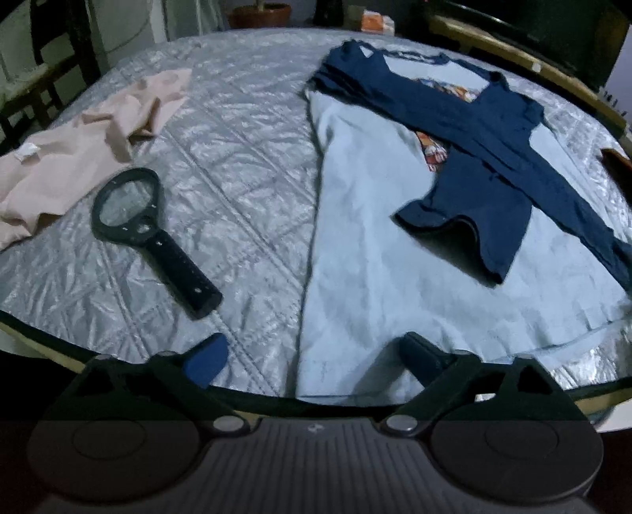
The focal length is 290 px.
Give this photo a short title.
Gripper over clothes on a table

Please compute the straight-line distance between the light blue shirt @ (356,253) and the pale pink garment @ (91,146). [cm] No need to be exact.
Roughly 32 cm

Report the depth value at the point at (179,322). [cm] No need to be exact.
Roughly 16 cm

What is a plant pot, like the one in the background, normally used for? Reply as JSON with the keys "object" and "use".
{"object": "plant pot", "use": "holding soil and a growing plant"}

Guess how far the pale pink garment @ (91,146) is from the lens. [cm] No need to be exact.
Roughly 25 cm

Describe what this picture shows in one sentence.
A gripper's fingers are at the bottom of the view, facing a surface with a silver quilted cover that holds a pale pink cloth, a black object with a ring-shaped end, and a light blue and navy garment.

